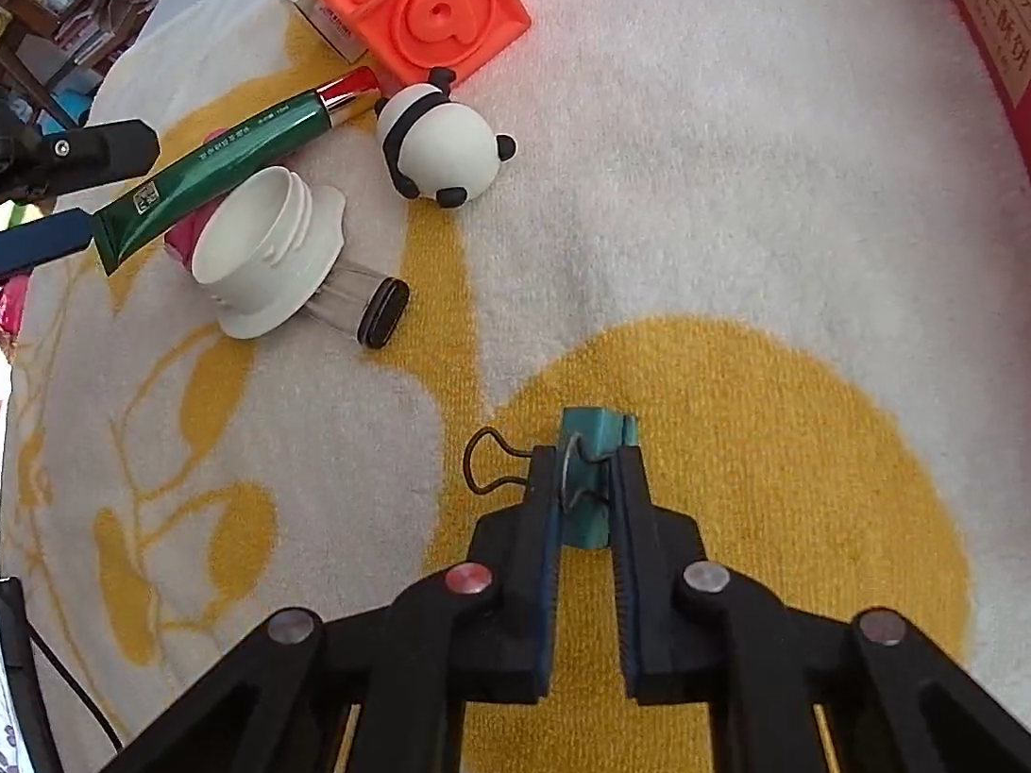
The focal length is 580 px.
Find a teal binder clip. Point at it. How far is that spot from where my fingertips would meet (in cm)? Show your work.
Where the fingertips would meet: pixel (586, 477), depth ≈ 12.9 cm
Teal binder clip: pixel (590, 429), depth ≈ 12.6 cm
Forward = object depth - fingertip depth = 12.6 - 12.9 = -0.3 cm
Right of the fingertips ≈ 0.1 cm
Down from the fingertips ≈ -1.2 cm
Total distance = sqrt(forward^2 + right^2 + down^2) = sqrt((-0.3)^2 + 0.1^2 + (-1.2)^2) = 1.2 cm
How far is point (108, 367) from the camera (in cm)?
22.5
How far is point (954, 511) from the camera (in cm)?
10.7
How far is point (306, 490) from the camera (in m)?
0.163
